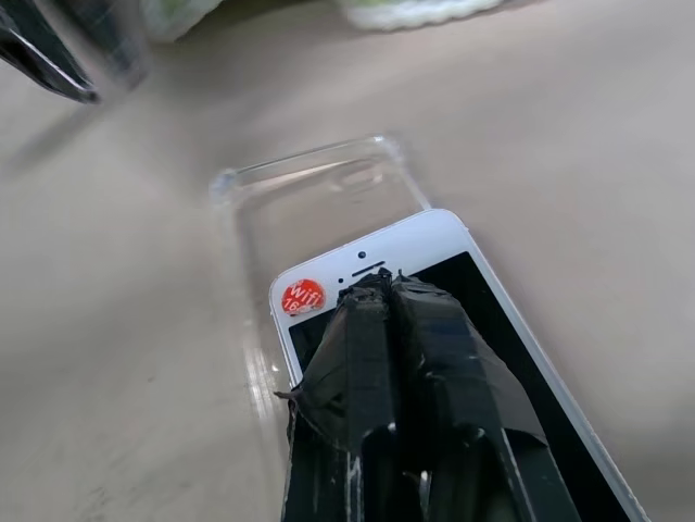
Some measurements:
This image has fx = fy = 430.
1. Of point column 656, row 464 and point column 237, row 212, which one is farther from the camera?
Point column 237, row 212
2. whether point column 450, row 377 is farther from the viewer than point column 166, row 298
No
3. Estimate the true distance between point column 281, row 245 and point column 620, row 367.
9.7 centimetres
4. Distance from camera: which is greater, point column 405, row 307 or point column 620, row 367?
Point column 620, row 367
